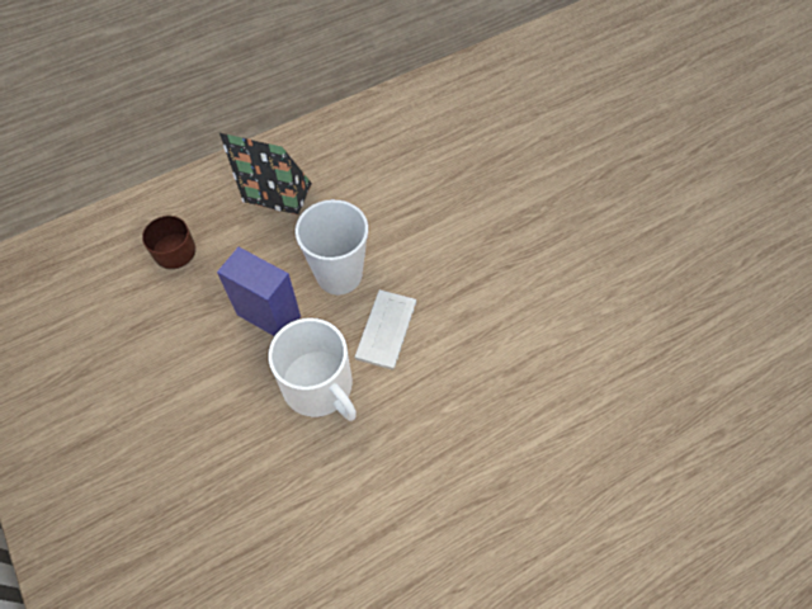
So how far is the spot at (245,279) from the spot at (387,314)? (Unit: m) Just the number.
0.19
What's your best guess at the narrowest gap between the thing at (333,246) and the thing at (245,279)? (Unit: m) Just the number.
0.04
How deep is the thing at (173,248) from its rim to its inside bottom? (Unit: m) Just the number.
0.04
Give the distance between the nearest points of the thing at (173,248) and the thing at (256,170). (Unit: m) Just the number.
0.09
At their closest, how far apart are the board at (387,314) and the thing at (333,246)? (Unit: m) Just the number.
0.03
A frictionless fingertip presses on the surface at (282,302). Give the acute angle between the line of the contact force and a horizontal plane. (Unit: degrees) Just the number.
0
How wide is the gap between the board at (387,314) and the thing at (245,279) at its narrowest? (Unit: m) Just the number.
0.09
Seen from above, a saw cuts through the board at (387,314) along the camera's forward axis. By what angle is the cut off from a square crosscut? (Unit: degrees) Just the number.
73
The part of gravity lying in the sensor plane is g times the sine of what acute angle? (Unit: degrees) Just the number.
28
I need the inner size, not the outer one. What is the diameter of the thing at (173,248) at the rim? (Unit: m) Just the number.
0.06
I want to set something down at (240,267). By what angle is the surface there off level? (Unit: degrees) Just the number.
0
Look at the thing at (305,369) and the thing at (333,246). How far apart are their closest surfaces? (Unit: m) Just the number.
0.07
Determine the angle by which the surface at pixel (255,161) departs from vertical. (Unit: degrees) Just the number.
0
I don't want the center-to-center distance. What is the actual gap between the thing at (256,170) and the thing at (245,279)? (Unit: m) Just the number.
0.13
